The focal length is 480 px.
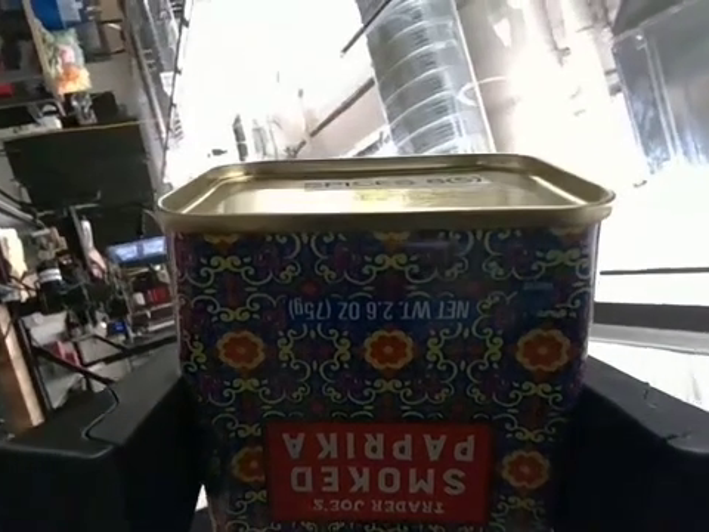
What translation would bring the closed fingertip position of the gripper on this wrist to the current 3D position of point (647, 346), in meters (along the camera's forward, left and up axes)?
(1.813, -1.127, -0.292)

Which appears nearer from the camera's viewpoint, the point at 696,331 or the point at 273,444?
the point at 273,444

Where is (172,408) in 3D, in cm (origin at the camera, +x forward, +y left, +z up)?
(7.5, 2.9, -2.3)

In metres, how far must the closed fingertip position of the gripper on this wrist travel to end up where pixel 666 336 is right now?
2.11

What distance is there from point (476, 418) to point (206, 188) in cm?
6.1

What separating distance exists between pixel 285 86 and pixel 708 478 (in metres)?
4.10

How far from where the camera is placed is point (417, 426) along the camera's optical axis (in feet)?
0.25

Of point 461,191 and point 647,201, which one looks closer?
point 461,191

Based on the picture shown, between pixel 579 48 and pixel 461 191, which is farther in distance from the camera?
pixel 579 48

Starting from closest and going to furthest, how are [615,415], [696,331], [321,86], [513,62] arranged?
1. [615,415]
2. [696,331]
3. [513,62]
4. [321,86]

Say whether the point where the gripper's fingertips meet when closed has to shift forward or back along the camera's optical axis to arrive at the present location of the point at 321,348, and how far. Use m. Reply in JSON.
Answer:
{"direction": "back", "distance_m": 0.037}

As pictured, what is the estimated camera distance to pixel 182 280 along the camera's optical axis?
70 mm

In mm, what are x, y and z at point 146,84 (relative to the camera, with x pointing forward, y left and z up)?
(4167, 1866, 1625)

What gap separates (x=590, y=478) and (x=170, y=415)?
2.66 inches

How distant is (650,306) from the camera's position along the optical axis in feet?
6.15

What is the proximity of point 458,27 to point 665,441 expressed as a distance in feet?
7.89

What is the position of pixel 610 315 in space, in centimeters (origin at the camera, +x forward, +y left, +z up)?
(199.0, -102.4, -19.9)

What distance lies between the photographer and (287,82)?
12.552 ft

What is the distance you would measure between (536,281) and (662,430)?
0.03m

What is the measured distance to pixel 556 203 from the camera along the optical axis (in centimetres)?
8.5

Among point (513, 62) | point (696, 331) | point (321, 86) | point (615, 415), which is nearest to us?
point (615, 415)

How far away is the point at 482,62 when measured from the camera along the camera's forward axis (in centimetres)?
224.2

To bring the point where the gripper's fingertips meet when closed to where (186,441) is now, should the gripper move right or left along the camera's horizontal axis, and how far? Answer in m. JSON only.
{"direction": "left", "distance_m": 0.031}

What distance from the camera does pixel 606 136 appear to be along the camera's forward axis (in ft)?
6.43

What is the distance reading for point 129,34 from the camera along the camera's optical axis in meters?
4.16

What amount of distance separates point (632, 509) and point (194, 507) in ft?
0.24

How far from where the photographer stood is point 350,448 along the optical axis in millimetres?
78
